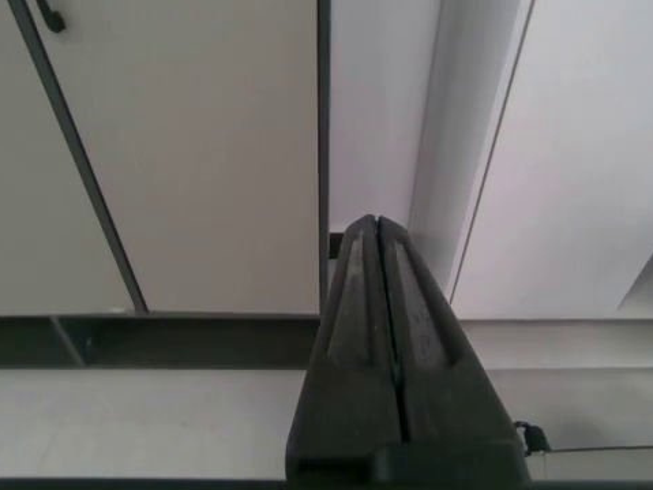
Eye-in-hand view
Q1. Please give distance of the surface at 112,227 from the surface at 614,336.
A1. 69 centimeters

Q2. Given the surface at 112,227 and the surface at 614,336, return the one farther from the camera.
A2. the surface at 614,336

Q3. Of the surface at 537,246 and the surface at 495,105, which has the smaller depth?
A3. the surface at 495,105

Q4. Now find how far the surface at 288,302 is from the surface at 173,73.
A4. 28 centimeters

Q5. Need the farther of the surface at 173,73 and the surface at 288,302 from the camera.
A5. the surface at 288,302

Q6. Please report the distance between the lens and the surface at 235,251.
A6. 49 centimeters

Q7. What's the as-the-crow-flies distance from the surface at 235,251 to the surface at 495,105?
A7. 30 centimeters

